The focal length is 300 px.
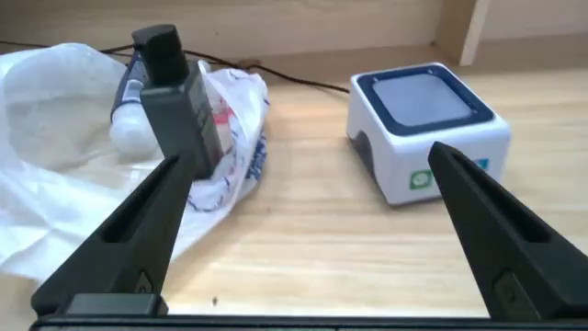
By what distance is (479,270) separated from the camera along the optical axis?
0.090m

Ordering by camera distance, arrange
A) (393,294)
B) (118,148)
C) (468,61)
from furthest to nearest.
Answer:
(468,61)
(118,148)
(393,294)

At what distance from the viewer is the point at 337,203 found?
27.1cm

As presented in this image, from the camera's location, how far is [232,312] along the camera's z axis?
207 mm

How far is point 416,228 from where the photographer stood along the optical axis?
0.804 feet

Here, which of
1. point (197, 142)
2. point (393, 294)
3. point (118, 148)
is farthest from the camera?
point (118, 148)

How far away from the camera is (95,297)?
0.205 feet

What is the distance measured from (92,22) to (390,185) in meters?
0.566

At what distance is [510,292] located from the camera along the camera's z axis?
0.253ft

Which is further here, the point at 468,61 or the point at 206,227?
the point at 468,61

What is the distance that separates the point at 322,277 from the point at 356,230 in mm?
50

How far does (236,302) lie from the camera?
8.24 inches

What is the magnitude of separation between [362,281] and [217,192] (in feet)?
0.407

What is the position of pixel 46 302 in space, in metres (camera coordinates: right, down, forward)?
(-0.051, 0.028, 0.062)

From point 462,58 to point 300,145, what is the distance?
0.297 metres

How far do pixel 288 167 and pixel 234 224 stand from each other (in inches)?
3.33

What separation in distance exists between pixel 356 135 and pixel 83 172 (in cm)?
28.6

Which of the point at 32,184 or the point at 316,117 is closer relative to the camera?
the point at 32,184

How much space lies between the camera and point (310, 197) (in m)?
0.279

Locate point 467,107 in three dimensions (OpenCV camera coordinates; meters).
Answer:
(0.147, -0.050, 0.252)

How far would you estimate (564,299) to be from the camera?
0.063 meters

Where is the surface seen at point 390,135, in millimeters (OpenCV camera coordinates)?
(76, -24, 233)

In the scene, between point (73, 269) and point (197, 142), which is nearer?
point (73, 269)
